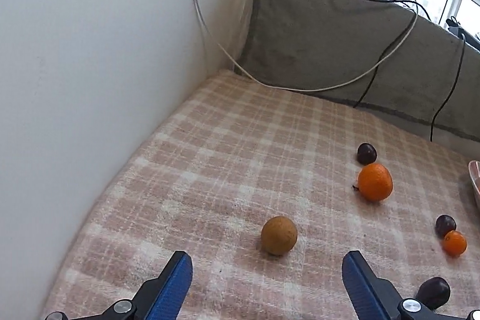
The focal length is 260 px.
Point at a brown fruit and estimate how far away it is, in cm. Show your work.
Pixel: (279, 235)
Edges: (279, 216), (279, 256)
Size in pixels = 256 − 216 = 40 px
Actual size ≈ 2.8 cm
Depth = focal length × actual size / size in pixels = 260 × 2.8 / 40 = 18.2 cm
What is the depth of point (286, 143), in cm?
28.0
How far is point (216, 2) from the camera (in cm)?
27.3
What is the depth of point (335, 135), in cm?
31.7
